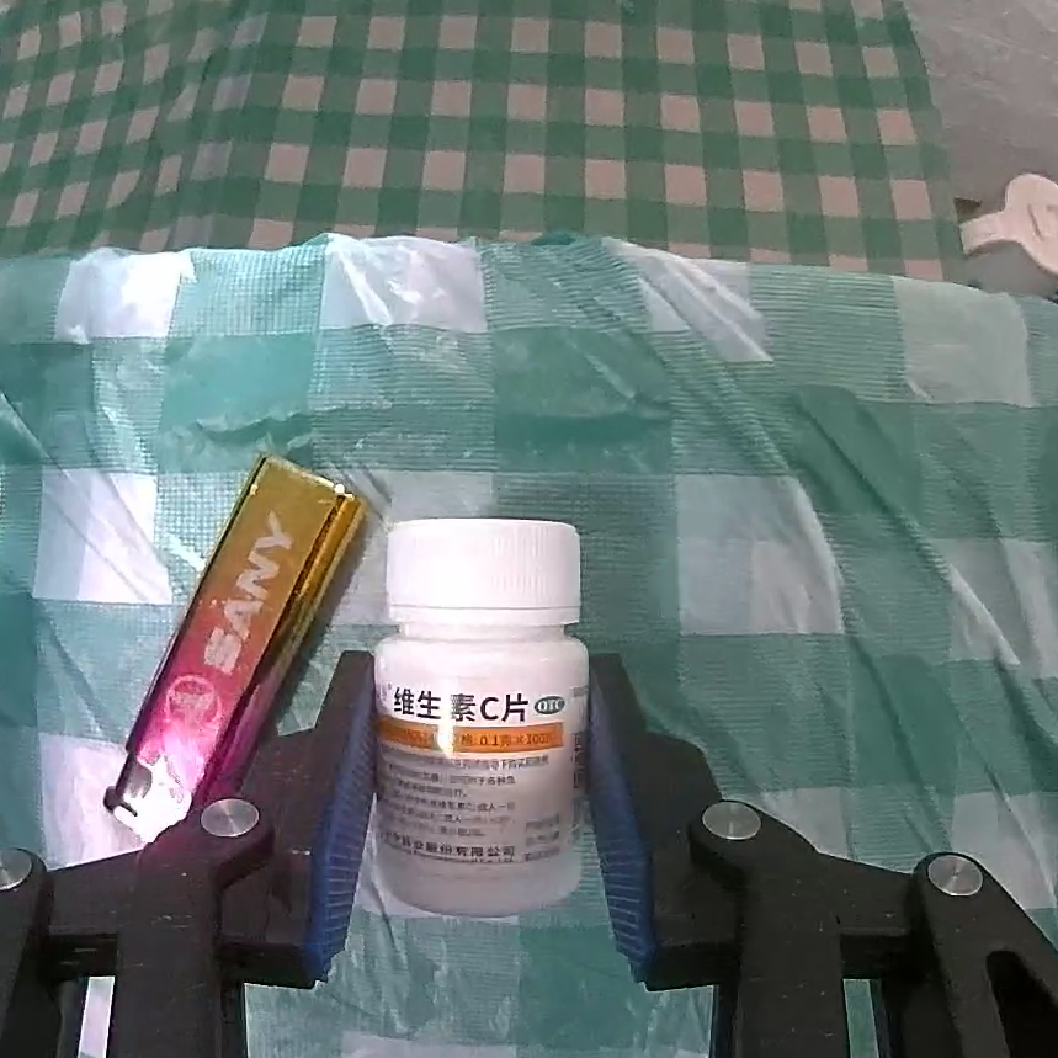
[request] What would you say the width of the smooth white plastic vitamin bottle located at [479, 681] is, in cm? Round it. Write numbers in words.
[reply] three centimetres
